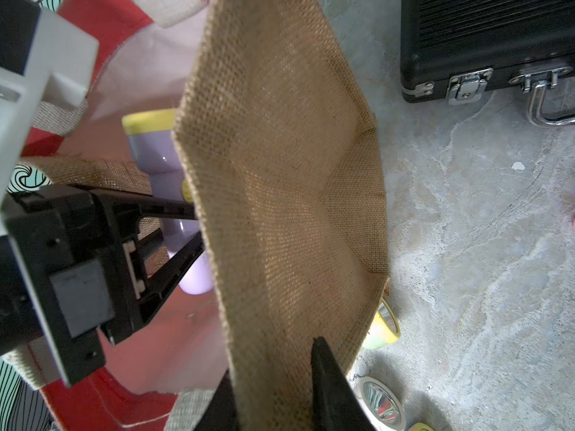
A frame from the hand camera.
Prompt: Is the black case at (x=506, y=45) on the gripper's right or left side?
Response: right

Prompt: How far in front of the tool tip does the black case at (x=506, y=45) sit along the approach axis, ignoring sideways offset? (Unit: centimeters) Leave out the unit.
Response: 15.2

